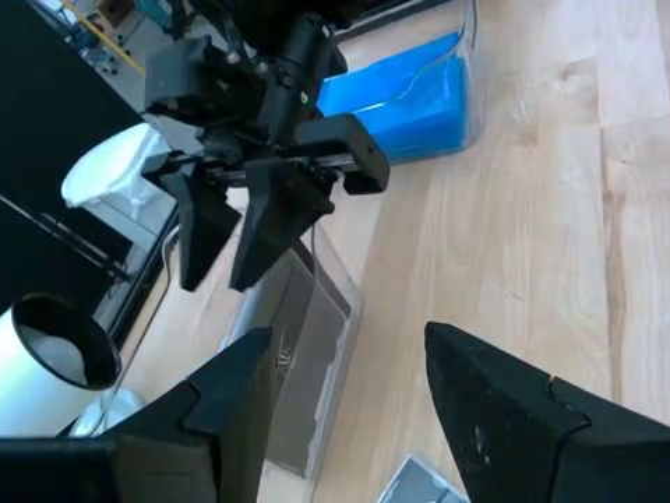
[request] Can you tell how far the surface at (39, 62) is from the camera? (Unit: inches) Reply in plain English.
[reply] About 80.5 inches.
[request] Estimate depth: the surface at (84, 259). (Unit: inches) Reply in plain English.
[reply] Approximately 80.9 inches.
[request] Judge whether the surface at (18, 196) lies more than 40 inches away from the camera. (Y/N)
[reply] Y
